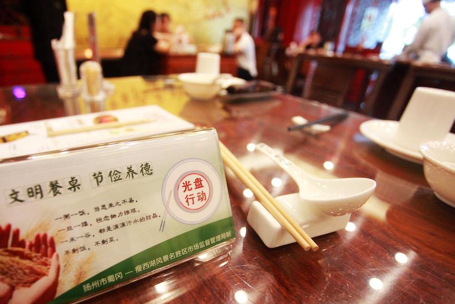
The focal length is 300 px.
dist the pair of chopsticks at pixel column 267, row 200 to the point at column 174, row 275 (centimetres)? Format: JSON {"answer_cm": 9.8}
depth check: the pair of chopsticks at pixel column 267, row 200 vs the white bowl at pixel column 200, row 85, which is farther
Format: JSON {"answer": "white bowl"}
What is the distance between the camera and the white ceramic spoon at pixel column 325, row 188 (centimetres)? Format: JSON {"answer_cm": 28.9}
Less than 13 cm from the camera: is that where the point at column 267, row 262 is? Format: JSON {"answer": false}
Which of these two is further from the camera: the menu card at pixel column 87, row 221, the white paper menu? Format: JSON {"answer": "white paper menu"}
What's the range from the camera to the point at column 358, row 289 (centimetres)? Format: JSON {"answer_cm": 21.7}
